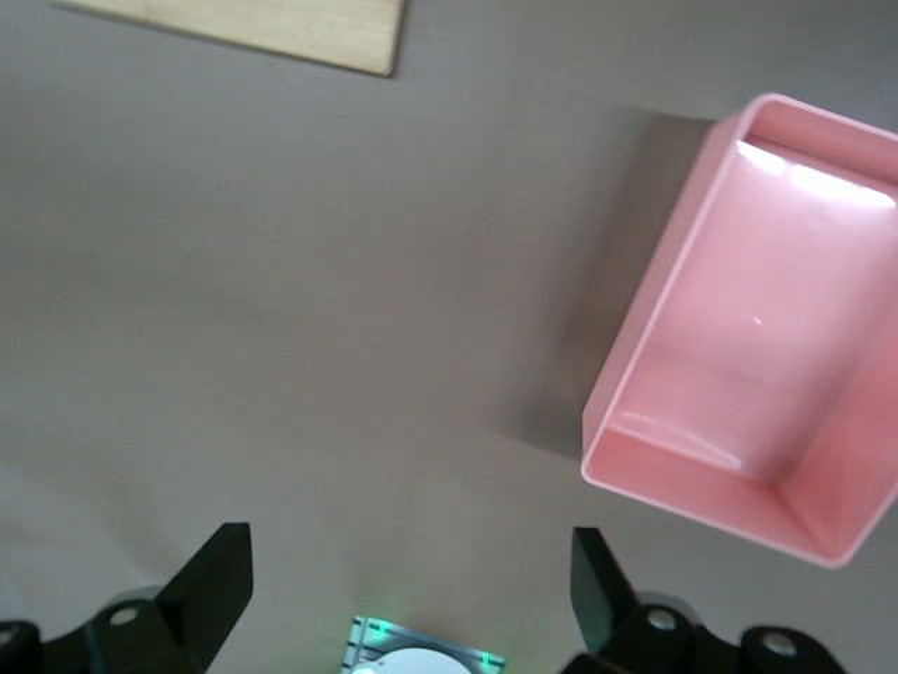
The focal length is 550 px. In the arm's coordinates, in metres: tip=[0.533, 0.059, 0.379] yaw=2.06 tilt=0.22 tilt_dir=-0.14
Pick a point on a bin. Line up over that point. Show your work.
Bin: pixel (658, 379)
Spot straight below the gripper: (487, 287)
Error right in the image ≈ 0.167 m
Error up in the image ≈ -0.090 m
Image right, in the arm's axes = (cos(yaw), sin(yaw)) = (cos(2.06), sin(2.06)) = (-0.470, 0.883)
Image up, in the arm's axes = (-sin(yaw), cos(yaw)) = (-0.883, -0.470)
Move = error right × image right + error up × image up = 0.167 × (-0.470, 0.883) + (-0.090) × (-0.883, -0.470) = (0.001, 0.190) m
Target = tip + move = (0.533, 0.059) + (0.001, 0.190) = (0.534, 0.249) m
Length of the move = √(0.001² + 0.190²) = 0.190 m
Lined up to begin with (within 0.02 m)? 0.190 ≥ 0.02, so no
